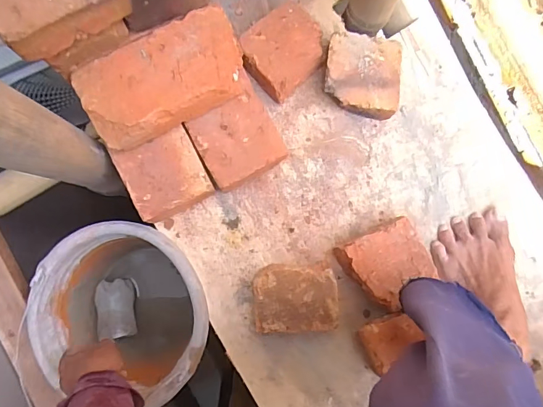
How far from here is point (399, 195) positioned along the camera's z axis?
1.888 feet

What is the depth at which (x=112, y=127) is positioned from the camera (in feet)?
1.585

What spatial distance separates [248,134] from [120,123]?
0.490 ft

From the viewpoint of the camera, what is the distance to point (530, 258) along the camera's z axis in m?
0.568

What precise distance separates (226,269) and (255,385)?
0.153 metres

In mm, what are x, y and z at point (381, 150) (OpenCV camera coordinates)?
(150, -73, 580)

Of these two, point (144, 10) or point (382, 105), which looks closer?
point (144, 10)

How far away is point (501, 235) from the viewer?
0.547 m

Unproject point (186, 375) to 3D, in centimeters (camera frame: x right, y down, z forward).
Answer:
(-11.0, 22.4, 55.0)

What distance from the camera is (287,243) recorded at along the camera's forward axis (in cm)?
56.6

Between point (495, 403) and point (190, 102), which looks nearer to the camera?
point (495, 403)

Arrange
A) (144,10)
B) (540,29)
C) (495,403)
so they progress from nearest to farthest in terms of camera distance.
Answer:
(495,403)
(144,10)
(540,29)

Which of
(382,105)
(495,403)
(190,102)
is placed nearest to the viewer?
(495,403)

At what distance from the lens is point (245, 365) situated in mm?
548

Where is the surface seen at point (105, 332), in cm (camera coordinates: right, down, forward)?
(-25.1, 19.6, 64.2)

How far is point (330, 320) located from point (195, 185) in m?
0.230

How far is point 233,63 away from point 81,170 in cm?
21.3

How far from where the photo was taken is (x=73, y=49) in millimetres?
455

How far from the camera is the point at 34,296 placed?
57.6cm

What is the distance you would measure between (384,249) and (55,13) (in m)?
0.429

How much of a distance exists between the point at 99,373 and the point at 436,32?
0.607 m

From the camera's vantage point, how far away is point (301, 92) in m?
0.584
